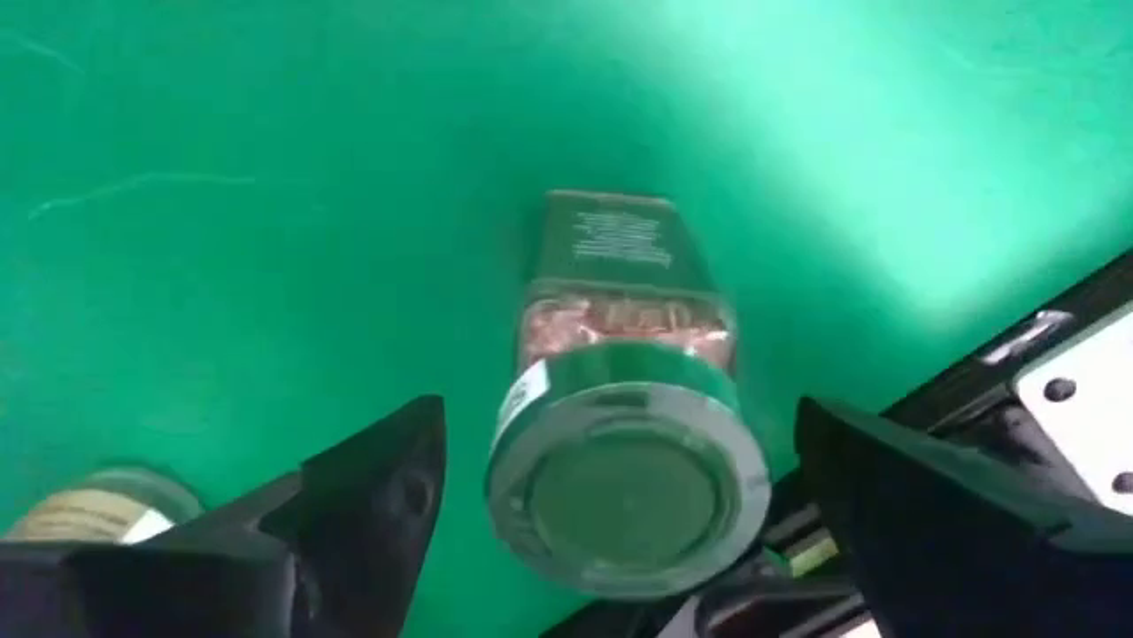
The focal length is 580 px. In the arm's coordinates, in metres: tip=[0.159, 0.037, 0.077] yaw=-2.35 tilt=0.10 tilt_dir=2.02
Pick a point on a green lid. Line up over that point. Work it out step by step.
Green lid: pixel (624, 475)
Spot straight below the gripper: (625, 419)
Gap right in the image ≈ -0.002 m
Gap up in the image ≈ 0.006 m, after correcting for the viewing angle (in raw pixels, the point is below the landing spot)
Image right, in the arm's axes = (cos(yaw), sin(yaw)) = (cos(-2.35), sin(-2.35)) = (-0.703, -0.711)
Image up, in the arm's axes = (-sin(yaw), cos(yaw)) = (0.711, -0.703)
Move = gap right · image right + gap up · image up = -0.002 · (-0.703, -0.711) + 0.006 · (0.711, -0.703) = (0.006, -0.003) m
Goal = tip + move = (0.159, 0.037) + (0.006, -0.003) = (0.165, 0.034) m
Distance to move = √(0.006² + (-0.003)²) = 0.007 m
Lined up before the move (within 0.02 m)? 0.007 < 0.02, so yes
